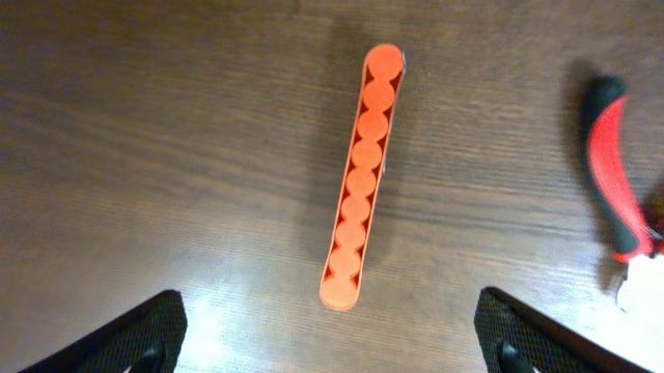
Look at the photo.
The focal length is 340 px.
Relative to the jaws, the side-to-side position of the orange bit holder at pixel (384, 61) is 0.8 inches right.
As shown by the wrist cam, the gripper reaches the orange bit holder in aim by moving up.
